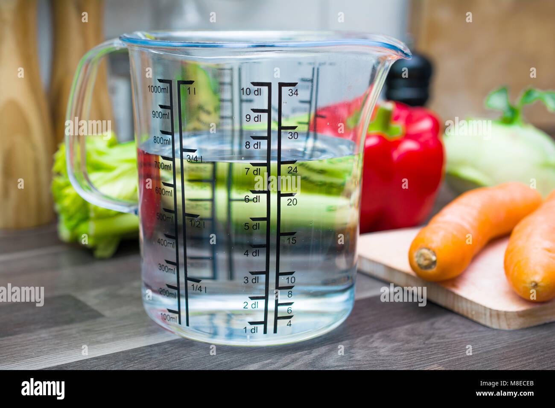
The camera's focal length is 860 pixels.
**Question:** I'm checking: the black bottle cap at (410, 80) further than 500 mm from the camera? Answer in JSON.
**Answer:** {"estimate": true}

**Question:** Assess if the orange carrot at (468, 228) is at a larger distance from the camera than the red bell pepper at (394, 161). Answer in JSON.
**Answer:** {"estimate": false}

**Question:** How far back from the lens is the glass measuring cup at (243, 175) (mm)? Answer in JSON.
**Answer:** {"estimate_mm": 366}

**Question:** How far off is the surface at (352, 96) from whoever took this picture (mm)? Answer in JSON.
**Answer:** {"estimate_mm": 380}

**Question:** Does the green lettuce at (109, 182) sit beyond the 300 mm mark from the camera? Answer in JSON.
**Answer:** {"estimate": true}

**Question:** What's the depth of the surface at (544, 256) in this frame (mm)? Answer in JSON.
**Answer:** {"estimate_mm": 411}

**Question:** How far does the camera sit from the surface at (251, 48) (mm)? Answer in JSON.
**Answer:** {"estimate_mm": 348}

